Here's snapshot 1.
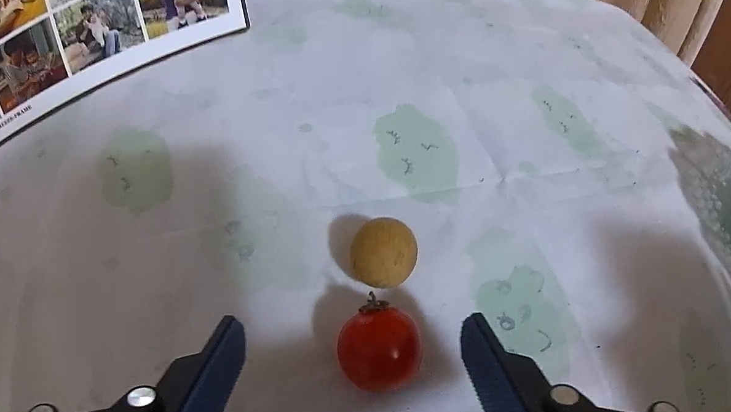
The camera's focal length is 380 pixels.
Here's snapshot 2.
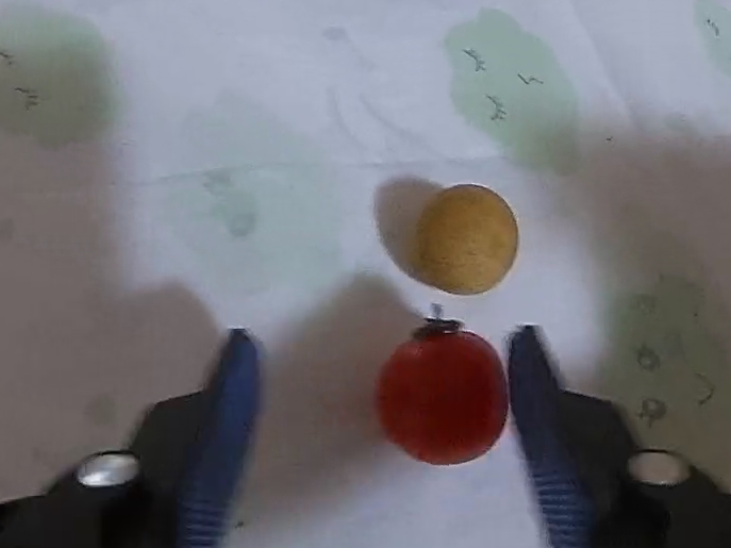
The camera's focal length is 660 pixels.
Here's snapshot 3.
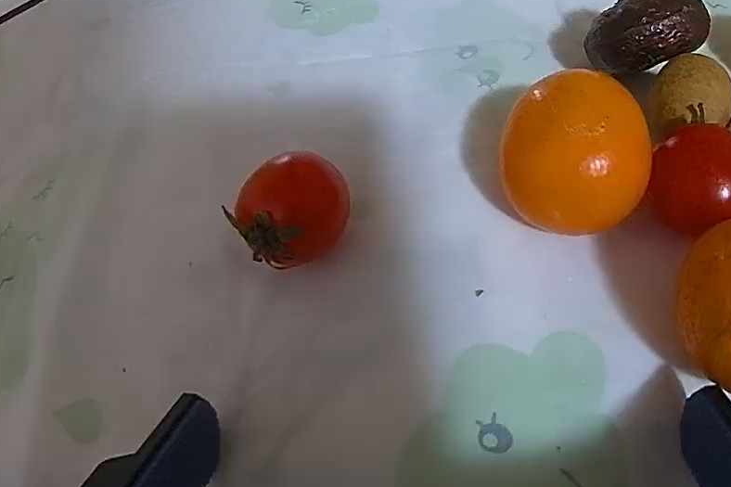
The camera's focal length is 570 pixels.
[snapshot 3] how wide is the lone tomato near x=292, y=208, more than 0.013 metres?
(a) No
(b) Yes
(b)
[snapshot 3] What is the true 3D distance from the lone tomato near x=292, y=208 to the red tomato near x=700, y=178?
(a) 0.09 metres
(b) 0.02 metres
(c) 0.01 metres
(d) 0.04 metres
(a)
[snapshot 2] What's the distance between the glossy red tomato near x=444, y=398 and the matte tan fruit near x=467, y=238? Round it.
0.04 metres.
